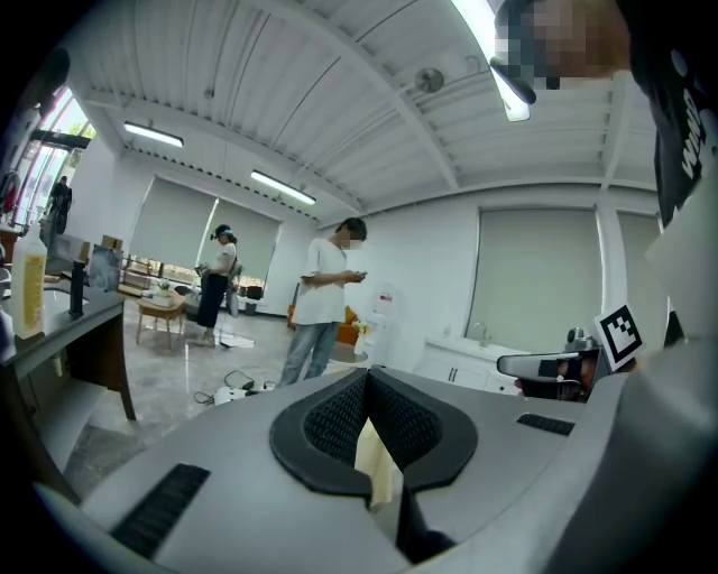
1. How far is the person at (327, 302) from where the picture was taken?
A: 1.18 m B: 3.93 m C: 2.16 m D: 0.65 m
A
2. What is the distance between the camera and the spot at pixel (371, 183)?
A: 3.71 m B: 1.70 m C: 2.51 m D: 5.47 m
C
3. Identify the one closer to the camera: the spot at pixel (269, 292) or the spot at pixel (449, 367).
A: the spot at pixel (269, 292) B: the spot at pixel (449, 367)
B
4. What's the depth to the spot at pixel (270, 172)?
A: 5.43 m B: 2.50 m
B
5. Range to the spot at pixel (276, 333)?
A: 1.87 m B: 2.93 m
B
